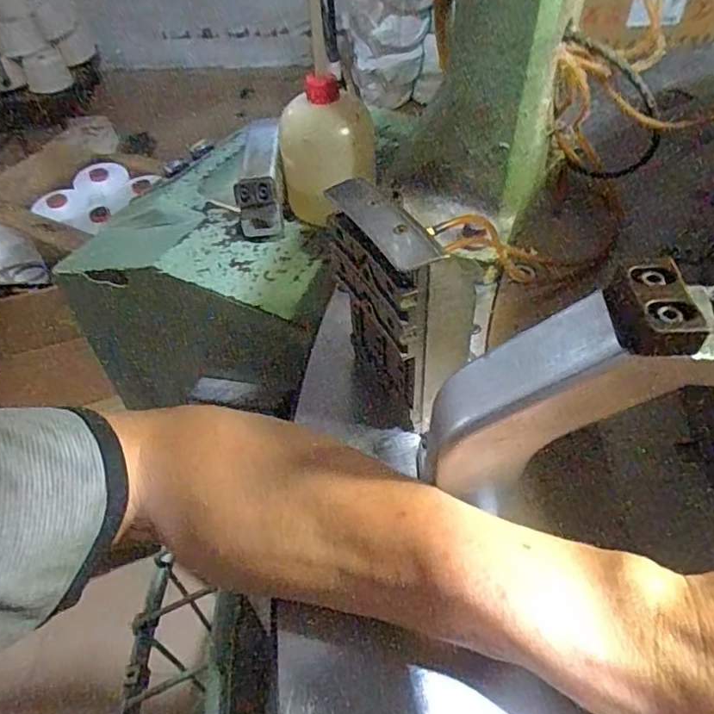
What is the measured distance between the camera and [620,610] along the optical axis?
0.20 metres

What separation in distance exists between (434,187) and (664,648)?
1.169 ft

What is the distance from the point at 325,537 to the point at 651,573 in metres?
0.13

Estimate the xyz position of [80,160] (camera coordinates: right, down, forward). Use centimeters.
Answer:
(-119.2, -84.8, 247.5)

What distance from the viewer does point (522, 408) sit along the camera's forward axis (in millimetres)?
216

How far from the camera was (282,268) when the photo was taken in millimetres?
498

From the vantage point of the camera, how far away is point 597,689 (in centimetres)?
19.7

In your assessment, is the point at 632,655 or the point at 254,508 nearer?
the point at 632,655

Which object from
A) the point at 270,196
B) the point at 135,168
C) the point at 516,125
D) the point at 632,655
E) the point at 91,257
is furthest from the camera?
the point at 135,168

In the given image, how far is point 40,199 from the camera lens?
218.0 centimetres

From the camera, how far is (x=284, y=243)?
518 millimetres

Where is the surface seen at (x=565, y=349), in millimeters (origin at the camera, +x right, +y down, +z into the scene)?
(75, -3, 207)

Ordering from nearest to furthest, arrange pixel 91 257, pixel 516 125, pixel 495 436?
1. pixel 495 436
2. pixel 516 125
3. pixel 91 257

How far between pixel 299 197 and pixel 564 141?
260 millimetres

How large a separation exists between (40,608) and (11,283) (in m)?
2.33

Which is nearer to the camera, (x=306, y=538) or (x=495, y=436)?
(x=495, y=436)

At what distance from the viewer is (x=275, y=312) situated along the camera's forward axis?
0.47m

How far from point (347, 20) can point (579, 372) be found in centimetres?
258.8

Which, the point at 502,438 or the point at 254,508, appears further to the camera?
the point at 254,508

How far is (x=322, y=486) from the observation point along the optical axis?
0.855 ft

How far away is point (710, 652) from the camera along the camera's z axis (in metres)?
0.19

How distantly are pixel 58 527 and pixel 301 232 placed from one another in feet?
1.10

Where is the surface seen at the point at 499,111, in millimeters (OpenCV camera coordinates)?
(97, -166, 387)
